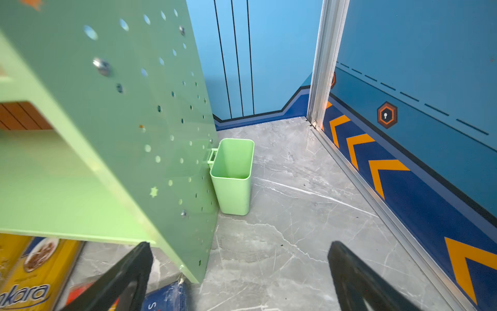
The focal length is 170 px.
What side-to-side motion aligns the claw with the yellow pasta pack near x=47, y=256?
12.1 inches left.
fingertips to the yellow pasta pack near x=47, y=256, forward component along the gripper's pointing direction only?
~4.6 inches.
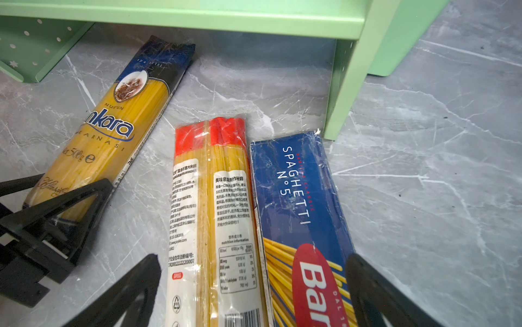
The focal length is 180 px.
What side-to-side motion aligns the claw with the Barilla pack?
1.5 inches right.
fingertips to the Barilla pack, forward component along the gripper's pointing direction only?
~1.4 inches.
